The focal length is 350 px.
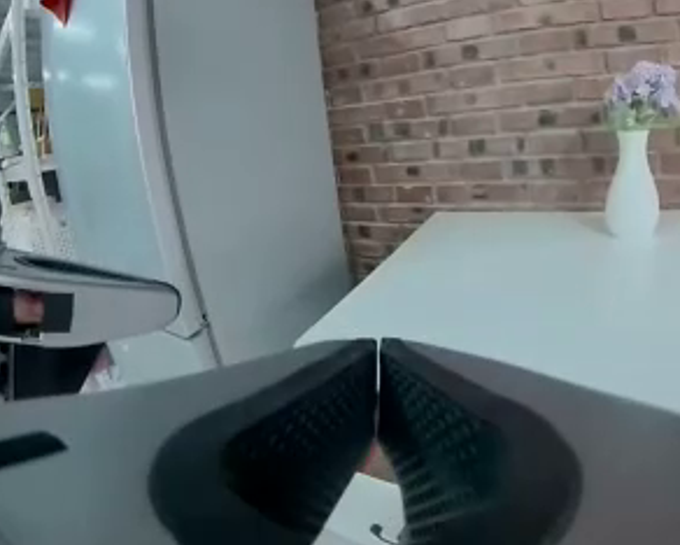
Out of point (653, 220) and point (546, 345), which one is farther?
point (653, 220)

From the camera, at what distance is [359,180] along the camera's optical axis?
100.9 cm

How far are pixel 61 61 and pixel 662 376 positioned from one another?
44.01 inches

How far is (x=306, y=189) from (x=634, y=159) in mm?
731

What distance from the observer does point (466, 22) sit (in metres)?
0.65

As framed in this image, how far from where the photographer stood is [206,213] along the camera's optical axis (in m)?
0.63

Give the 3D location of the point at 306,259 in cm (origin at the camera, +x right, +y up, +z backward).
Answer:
(-8.6, 3.1, -91.4)

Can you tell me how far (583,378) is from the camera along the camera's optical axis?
1.059 feet

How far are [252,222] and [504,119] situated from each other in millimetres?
624

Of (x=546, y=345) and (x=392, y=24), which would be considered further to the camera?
(x=392, y=24)

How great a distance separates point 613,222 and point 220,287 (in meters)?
0.77

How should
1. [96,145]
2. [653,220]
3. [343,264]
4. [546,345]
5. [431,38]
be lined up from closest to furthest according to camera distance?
[546,345]
[653,220]
[96,145]
[431,38]
[343,264]

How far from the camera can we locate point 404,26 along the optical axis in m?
0.74

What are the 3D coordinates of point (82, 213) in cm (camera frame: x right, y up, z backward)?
(-59.6, 10.5, -73.2)

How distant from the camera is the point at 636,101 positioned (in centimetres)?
41.7

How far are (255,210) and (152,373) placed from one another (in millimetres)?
479

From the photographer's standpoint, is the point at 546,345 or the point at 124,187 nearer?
the point at 546,345

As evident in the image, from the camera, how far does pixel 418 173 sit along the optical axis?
0.90 metres

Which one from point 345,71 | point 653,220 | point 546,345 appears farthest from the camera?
point 345,71

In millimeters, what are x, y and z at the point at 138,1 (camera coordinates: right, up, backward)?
(-341, 404, -421)

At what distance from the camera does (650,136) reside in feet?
1.83

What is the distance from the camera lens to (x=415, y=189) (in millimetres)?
925

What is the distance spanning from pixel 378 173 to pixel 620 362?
30.59 inches
